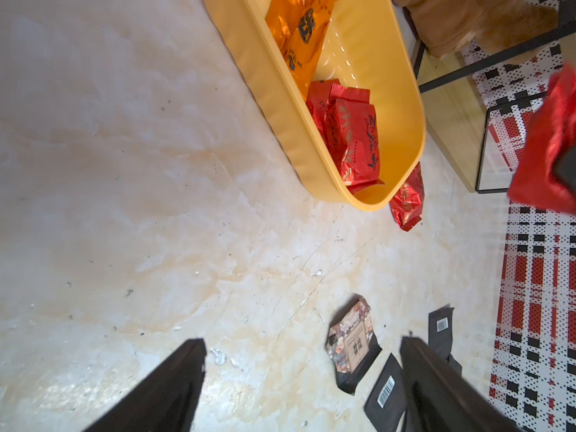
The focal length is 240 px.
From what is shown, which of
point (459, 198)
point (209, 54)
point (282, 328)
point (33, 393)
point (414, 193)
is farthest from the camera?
point (459, 198)

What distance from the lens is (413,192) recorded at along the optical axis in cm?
31.8

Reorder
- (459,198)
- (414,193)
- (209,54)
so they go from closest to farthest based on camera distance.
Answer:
1. (209,54)
2. (414,193)
3. (459,198)

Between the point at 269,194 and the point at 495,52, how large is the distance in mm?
395

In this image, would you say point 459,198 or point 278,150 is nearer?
point 278,150

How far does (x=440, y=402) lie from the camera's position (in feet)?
0.221

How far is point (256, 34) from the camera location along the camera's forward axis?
6.30 inches

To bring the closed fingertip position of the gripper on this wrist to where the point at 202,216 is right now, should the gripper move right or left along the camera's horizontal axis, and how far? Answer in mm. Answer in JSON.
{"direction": "left", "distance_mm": 72}

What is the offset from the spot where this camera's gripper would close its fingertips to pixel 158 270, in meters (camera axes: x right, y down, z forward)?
(-0.098, -0.013, 0.084)

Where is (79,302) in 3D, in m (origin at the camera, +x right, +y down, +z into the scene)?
(-0.127, 0.049, 0.156)

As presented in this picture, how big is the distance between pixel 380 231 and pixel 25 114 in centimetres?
33.6

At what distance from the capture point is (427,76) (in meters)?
0.377

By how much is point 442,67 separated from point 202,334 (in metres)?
0.518

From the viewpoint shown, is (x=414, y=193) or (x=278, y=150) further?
(x=414, y=193)

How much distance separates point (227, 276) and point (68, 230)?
0.346ft

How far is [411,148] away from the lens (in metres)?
0.267

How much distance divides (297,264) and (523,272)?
74.3cm

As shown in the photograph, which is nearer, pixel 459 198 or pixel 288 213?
pixel 288 213

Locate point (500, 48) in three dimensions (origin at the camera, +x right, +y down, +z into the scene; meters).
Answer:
(0.305, -0.224, 0.327)

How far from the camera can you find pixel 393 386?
0.330m

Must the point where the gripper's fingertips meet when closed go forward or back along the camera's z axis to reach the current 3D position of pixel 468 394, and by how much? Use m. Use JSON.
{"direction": "back", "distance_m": 0.033}

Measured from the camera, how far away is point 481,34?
0.324m

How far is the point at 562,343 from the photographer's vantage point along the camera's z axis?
529 mm

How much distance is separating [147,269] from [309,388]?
197 millimetres

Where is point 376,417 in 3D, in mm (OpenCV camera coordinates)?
(115, 244, 310)

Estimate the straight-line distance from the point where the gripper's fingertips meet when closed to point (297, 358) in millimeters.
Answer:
172

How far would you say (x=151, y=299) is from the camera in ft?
0.581
